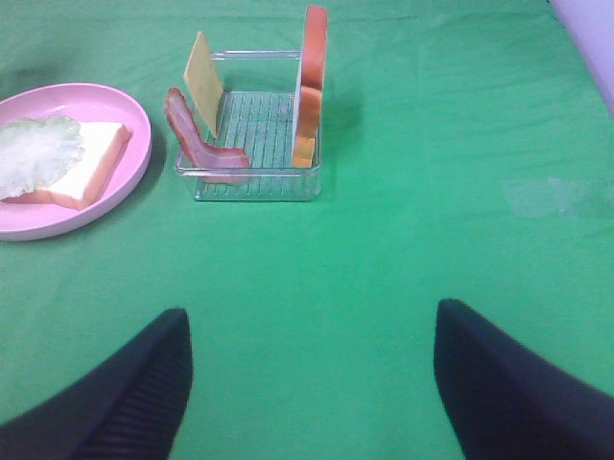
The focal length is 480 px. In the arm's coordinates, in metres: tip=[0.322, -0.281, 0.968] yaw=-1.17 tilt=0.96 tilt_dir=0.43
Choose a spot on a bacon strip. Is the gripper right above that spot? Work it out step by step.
Bacon strip: at (203, 155)
Where the gripper would land: below the image
Offset right in the image ≈ -0.102 m
Offset up in the image ≈ 0.269 m
Image right, in the arm's axes = (cos(yaw), sin(yaw)) = (cos(-1.17), sin(-1.17)) = (0.390, -0.921)
Image up, in the arm's axes = (-sin(yaw), cos(yaw)) = (0.921, 0.390)
Move = offset right × image right + offset up × image up = -0.102 × (0.390, -0.921) + 0.269 × (0.921, 0.390) = (0.208, 0.199) m
New position = tip + move = (0.322, -0.281) + (0.208, 0.199) = (0.530, -0.082) m
Length of the move = √(0.208² + 0.199²) = 0.288 m
Lined up (within 0.02 m)? 0.288 ≥ 0.02, so no
